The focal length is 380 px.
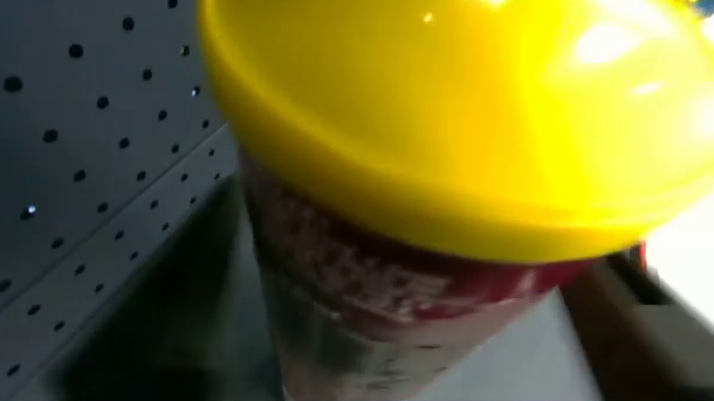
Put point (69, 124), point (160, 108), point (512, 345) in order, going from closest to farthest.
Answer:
point (69, 124) < point (160, 108) < point (512, 345)

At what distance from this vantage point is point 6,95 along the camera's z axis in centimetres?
13.6

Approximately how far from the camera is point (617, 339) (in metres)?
0.083

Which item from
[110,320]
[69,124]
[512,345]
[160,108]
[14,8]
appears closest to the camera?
[110,320]

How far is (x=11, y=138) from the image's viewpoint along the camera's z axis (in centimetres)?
14.3

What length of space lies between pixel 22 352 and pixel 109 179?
0.102 m

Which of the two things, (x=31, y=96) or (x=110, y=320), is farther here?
(x=31, y=96)

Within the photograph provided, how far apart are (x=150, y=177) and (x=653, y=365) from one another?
0.234 metres

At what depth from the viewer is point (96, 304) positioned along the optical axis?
23.0cm

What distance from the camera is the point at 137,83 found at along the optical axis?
18.2 cm

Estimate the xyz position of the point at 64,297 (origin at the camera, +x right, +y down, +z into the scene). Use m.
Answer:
(-0.159, 0.053, 0.207)

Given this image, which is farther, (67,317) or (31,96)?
(67,317)

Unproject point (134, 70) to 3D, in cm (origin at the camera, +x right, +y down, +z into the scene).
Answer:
(-10.3, -6.0, 17.7)

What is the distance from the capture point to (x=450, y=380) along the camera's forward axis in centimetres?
22.2

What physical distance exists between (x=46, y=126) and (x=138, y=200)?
76 mm

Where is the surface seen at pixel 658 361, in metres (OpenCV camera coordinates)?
(0.057, 0.031, 0.071)

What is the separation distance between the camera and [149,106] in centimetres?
19.5

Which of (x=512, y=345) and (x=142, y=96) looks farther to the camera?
(x=512, y=345)

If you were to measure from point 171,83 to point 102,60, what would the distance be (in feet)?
0.133

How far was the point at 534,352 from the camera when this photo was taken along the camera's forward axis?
236mm

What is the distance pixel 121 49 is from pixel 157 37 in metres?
0.019

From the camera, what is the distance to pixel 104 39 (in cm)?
15.9

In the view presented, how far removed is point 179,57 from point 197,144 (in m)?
0.061
